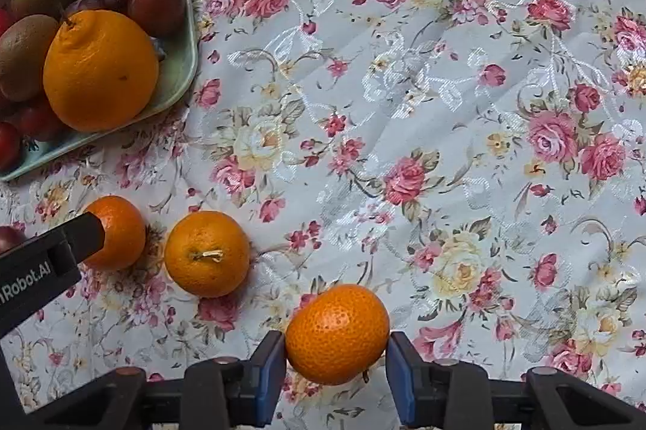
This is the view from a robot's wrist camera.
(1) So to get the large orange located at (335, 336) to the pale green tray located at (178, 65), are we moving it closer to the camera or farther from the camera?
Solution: farther
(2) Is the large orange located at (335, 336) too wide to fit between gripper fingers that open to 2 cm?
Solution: yes
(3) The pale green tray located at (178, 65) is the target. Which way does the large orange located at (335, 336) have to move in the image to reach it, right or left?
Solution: left
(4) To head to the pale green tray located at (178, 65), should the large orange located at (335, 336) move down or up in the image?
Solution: up
